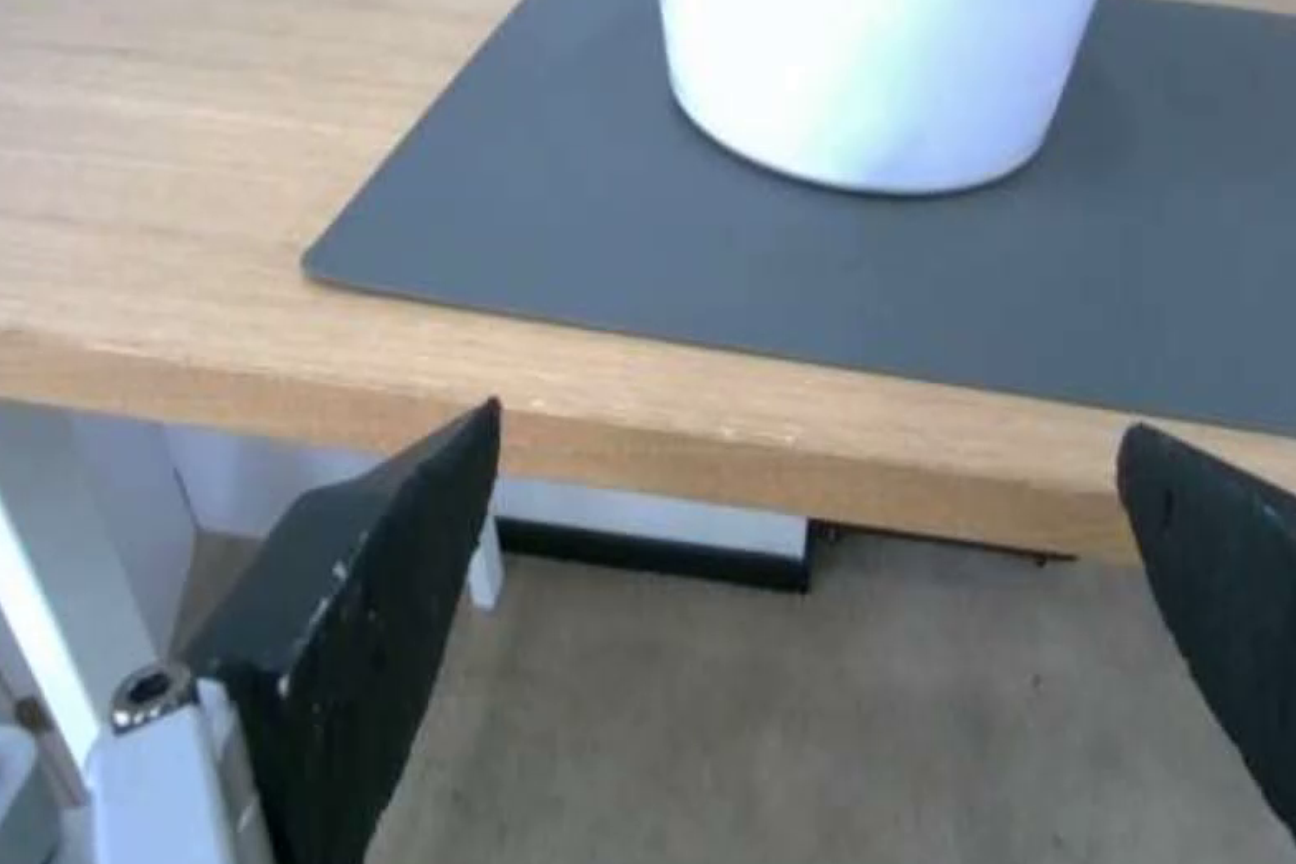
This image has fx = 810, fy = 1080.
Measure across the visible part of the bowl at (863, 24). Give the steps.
Real size ≈ 18.1 cm
Edge pixels: (662, 24), (1086, 24)
Size in pixels = 1086 - 662 = 424 px
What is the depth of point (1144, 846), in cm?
104.9
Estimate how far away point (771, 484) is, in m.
0.257
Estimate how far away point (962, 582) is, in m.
1.307
